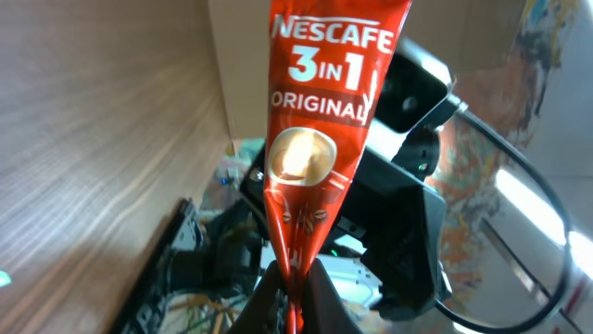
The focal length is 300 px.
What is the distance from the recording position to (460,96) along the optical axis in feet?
6.972

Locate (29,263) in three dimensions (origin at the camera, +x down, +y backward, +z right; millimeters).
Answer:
(84, -261, -235)

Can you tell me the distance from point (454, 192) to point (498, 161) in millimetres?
416

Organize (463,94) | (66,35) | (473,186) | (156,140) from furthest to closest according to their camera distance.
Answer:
(473,186), (463,94), (156,140), (66,35)

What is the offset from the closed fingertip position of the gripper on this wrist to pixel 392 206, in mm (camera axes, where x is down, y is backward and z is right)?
(-8, -107, 65)

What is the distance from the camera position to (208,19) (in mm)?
756

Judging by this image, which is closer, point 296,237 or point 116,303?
point 296,237

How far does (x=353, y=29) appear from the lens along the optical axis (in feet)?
0.258

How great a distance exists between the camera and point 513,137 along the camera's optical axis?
7.535ft

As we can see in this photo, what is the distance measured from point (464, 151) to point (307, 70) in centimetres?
271.0

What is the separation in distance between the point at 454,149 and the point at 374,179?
8.376 ft

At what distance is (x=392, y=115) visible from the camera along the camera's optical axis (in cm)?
18.8

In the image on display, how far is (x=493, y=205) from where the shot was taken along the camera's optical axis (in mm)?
2641

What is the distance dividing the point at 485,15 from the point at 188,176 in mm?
814

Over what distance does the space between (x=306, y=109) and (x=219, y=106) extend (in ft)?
2.590

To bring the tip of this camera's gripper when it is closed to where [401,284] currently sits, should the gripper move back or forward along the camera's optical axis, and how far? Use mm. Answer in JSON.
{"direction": "forward", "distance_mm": 61}

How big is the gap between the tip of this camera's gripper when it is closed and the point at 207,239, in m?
0.493

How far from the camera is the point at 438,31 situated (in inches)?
30.39

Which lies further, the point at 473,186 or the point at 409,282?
the point at 473,186

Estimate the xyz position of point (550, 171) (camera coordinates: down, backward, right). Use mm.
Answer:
(25, -2212, 1886)

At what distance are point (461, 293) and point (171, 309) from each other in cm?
350.1

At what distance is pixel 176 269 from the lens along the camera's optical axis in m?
0.446

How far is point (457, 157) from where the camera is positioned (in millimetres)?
2458

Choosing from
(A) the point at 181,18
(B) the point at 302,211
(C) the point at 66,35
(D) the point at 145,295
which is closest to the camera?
(B) the point at 302,211

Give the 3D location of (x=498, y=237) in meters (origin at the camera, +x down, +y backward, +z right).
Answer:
(0.623, -2.647, 1.783)

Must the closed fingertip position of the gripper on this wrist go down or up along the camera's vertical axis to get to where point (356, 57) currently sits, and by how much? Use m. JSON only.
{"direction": "up", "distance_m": 0.062}

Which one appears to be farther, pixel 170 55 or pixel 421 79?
pixel 170 55
